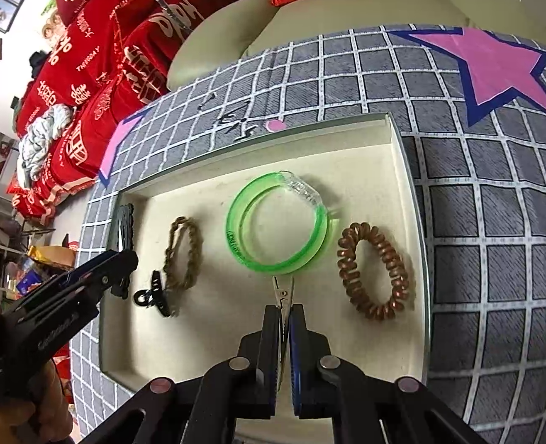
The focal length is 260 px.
Is the spot at (x=81, y=364) less than 49cm away from where the picture was taken? Return a boolean.
Answer: True
Pick the farther one: the spot at (x=141, y=264) or the spot at (x=188, y=108).
Answer: The spot at (x=188, y=108)
which one closer to camera, the spot at (x=201, y=194) or the spot at (x=453, y=401)?
Answer: The spot at (x=453, y=401)
Checking: how far is the spot at (x=269, y=92) from my camera right now?
Answer: 25.1cm
Check: the spot at (x=76, y=311) nearer than 22cm to camera? Return a boolean.
Answer: True
Give me the direct distance from the spot at (x=201, y=194) to the spot at (x=141, y=264).
Answer: 10.2cm
